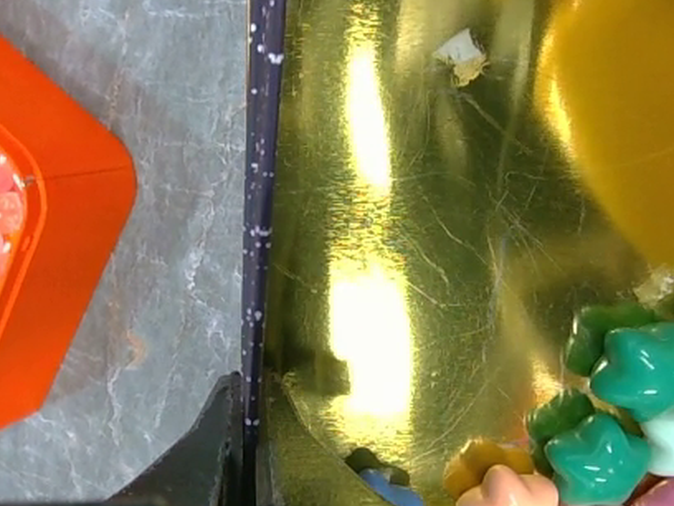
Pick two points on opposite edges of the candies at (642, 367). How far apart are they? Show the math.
Physical size: about 2.3 cm
Opposite edges: (635, 326), (652, 417)
Size in pixels = sqrt((652 - 635)^2 + (417 - 326)^2) = 93 px
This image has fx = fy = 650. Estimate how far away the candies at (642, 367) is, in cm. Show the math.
Distance from the camera = focal length * physical size / size in pixels = 650 * 2.3 / 93 = 16.1 cm
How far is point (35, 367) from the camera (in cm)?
32.8
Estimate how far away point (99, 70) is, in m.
0.282
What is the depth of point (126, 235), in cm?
29.9
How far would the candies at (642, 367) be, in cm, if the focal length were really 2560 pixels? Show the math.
Distance from the camera = focal length * physical size / size in pixels = 2560 * 2.3 / 93 = 63.3 cm
